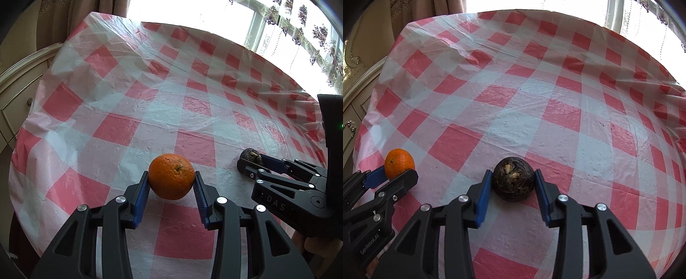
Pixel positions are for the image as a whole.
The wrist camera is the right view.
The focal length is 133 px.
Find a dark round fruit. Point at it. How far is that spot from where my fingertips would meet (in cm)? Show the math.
Where the fingertips would meet: pixel (515, 177), depth ≈ 12.9 cm
Dark round fruit: pixel (513, 178), depth ≈ 10.4 cm
Forward = object depth − fingertip depth = 10.4 − 12.9 = -2.5 cm
Right of the fingertips ≈ -0.2 cm
Down from the fingertips ≈ -0.6 cm
Total distance = √(forward² + right² + down²) = √((-2.5)² + (-0.2)² + (-0.6)²) = 2.6 cm
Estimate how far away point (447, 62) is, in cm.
24.0
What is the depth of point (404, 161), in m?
0.098
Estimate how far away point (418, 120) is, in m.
0.179
